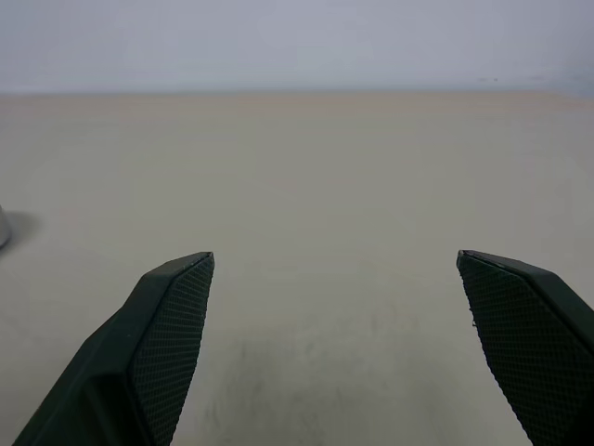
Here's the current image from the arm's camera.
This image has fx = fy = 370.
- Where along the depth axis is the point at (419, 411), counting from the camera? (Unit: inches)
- Roughly 5.7 in
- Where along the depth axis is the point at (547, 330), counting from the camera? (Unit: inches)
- Roughly 2.7 in
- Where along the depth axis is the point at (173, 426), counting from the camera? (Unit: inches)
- Roughly 2.8 in
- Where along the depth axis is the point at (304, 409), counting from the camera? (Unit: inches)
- Roughly 6.2 in
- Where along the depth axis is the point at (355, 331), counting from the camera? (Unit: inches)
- Roughly 7.4 in
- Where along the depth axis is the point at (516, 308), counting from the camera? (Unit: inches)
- Roughly 3.0 in
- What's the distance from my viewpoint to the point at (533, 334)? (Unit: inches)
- Roughly 2.8 in
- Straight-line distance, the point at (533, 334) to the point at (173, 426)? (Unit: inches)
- Roughly 2.9 in
